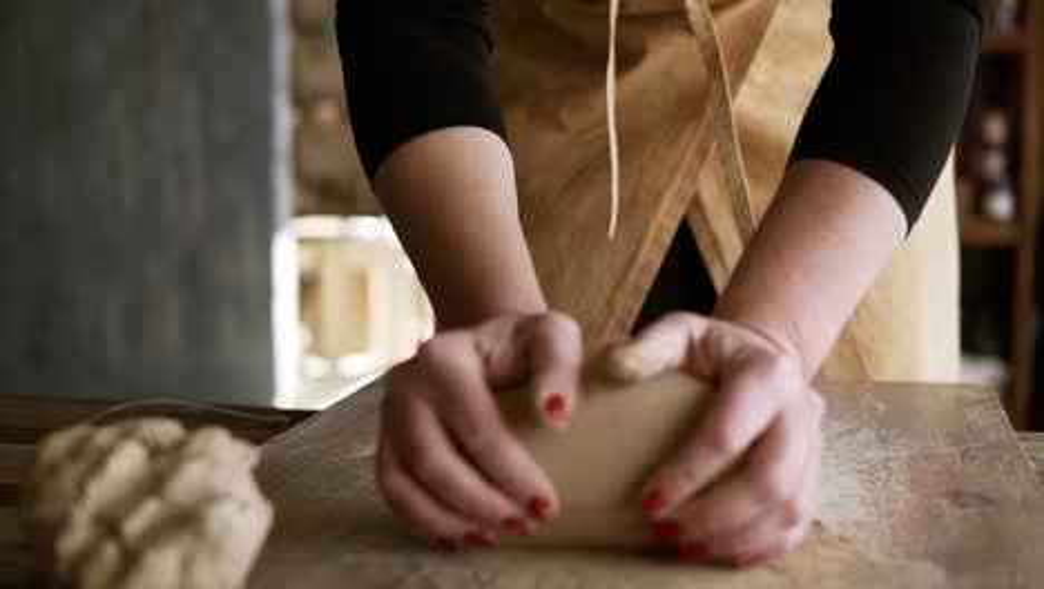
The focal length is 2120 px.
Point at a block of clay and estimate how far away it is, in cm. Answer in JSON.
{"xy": [607, 456], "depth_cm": 101.2}
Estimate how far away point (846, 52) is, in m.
1.172
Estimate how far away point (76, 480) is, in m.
0.932
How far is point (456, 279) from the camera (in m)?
1.134
